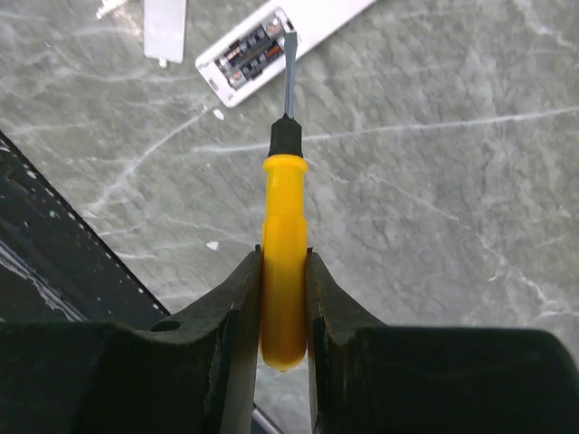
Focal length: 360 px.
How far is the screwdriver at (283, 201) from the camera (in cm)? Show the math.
Actual size ≈ 1.3 cm
Opposite edges: (266, 201), (303, 201)
Size in pixels = 303 - 266 = 37 px
Distance from the camera = focal length × actual size / size in pixels = 360 × 1.3 / 37 = 12.6 cm
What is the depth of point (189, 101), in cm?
24.0
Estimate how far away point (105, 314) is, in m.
0.31
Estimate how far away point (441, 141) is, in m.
0.27
